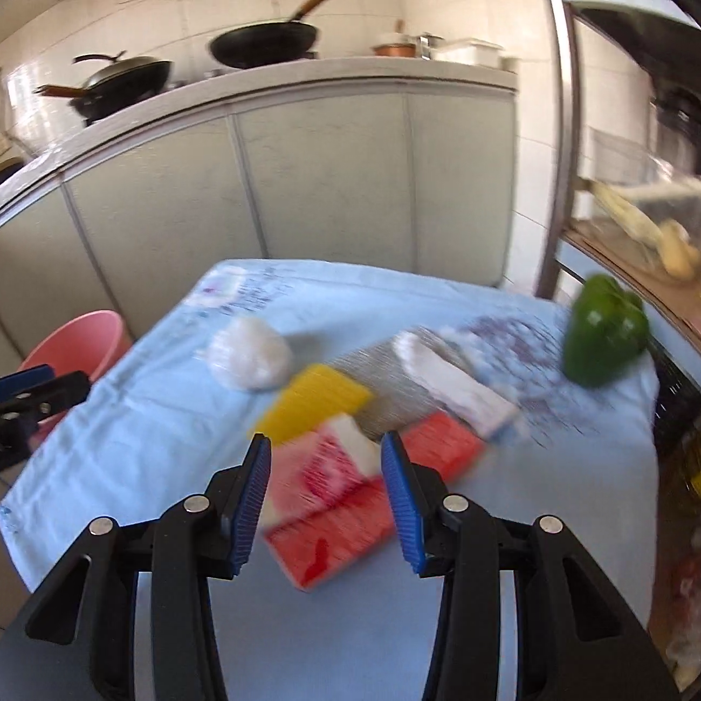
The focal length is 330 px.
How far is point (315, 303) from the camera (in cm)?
34.1
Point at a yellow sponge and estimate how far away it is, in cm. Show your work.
Position in the image: (314, 399)
Endpoints: (257, 422), (354, 380)
Size in pixels = √((354 − 257)² + (422 − 380)²) = 106 px
Physical size ≈ 7.4 cm
Depth = focal length × physical size ÷ size in pixels = 330 × 7.4 ÷ 106 = 23.0 cm
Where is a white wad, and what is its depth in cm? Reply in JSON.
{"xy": [248, 354], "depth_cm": 24.3}
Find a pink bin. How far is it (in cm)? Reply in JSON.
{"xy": [75, 339], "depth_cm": 42.1}
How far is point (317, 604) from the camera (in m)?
0.146
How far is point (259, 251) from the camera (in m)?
0.739
